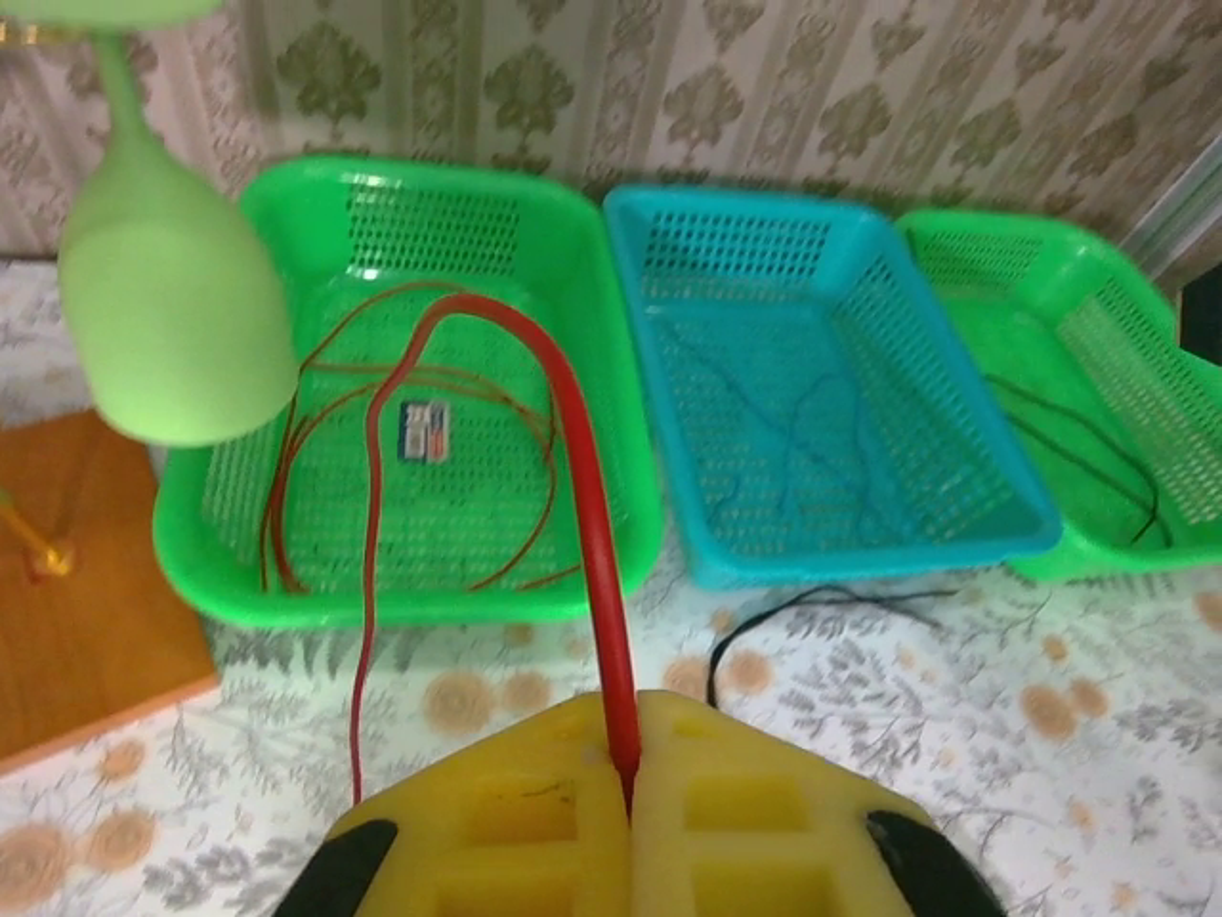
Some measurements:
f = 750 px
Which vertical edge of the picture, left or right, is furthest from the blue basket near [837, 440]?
left

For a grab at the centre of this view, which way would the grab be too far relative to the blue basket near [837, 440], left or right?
left

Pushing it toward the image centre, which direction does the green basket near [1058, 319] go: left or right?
left

